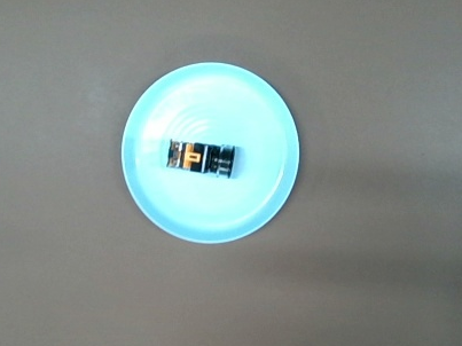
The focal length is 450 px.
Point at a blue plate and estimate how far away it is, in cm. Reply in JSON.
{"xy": [214, 104], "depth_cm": 45.9}
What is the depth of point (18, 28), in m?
0.472
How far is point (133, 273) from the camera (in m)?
0.515
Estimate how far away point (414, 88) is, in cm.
44.2
